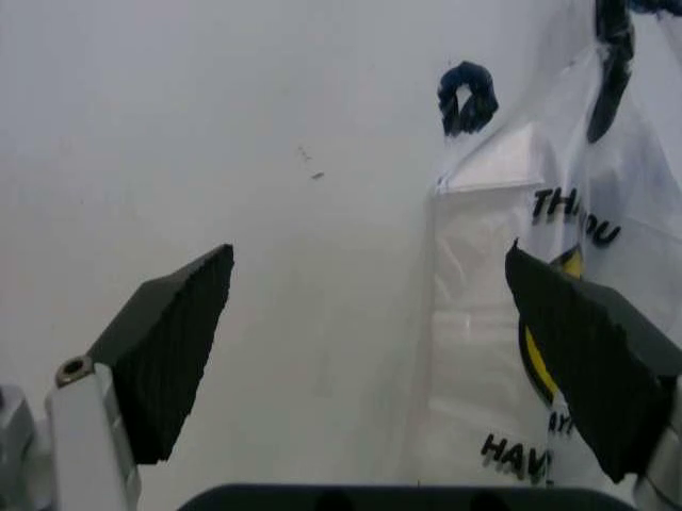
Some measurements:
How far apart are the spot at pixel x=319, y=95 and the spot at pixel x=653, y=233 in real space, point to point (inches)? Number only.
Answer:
14
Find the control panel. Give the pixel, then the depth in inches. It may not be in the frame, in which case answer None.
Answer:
None
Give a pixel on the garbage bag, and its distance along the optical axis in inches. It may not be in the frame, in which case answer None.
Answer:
x=477, y=319, 12 in
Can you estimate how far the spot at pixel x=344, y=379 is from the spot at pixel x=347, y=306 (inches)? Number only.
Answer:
2
